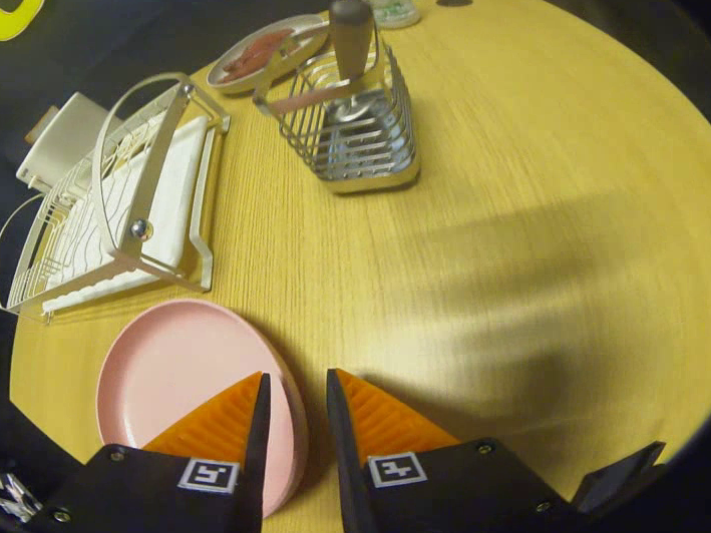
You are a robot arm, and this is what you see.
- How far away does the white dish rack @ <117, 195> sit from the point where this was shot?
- 36.8 cm, roughly.
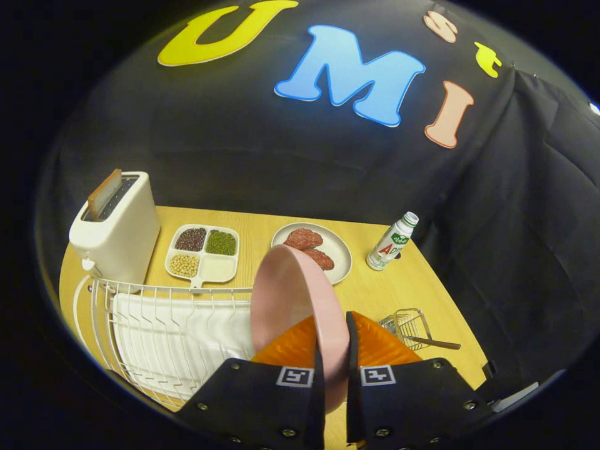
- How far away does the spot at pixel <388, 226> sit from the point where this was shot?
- 76.0 cm, roughly.
